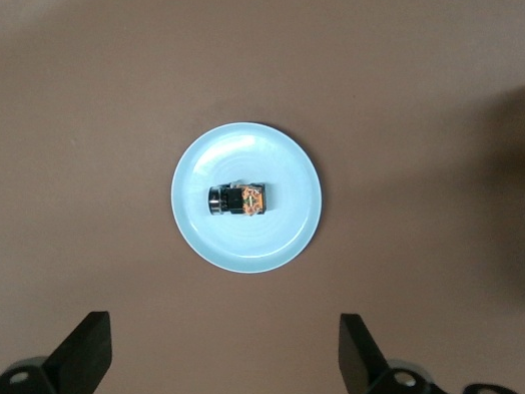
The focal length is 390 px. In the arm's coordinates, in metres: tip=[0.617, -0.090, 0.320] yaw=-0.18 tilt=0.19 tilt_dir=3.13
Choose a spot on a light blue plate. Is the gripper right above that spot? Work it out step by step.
Light blue plate: pixel (236, 152)
Where the gripper would land: (290, 207)
Gap right in the picture: about -0.065 m
Gap up in the picture: about 0.067 m
Picture right, in the arm's axes = (cos(yaw), sin(yaw)) = (cos(-0.18), sin(-0.18)) = (0.984, -0.179)
Picture up, in the arm's axes = (-sin(yaw), cos(yaw)) = (0.179, 0.984)
Move = gap right * picture right + gap up * picture up = -0.065 * (0.984, -0.179) + 0.067 * (0.179, 0.984) = (-0.052, 0.078) m
New position = tip + move = (0.617, -0.090) + (-0.052, 0.078) = (0.565, -0.012) m
Distance to move = sqrt((-0.052)^2 + 0.078^2) = 0.094 m
Lined up (within 0.02 m)? 0.094 >= 0.02, so no
